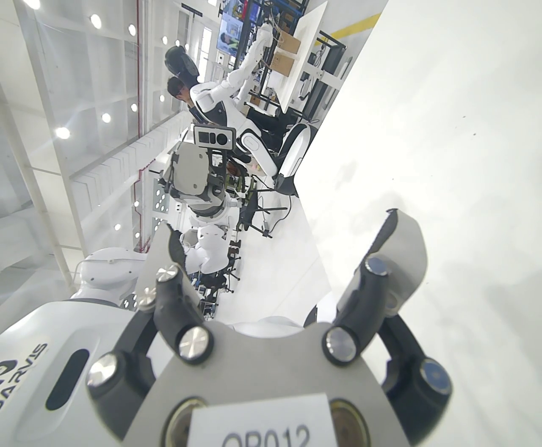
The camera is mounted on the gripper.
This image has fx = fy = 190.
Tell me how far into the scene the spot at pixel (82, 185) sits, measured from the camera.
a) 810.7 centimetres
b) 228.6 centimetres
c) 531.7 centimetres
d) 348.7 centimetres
d
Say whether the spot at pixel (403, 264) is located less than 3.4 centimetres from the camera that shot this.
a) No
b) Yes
a
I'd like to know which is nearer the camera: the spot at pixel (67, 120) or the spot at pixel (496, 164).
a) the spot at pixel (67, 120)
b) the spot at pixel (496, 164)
b
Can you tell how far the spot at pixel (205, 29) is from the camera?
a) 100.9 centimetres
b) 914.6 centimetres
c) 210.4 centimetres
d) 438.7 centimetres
d
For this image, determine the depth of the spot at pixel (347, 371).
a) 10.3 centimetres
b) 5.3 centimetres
b
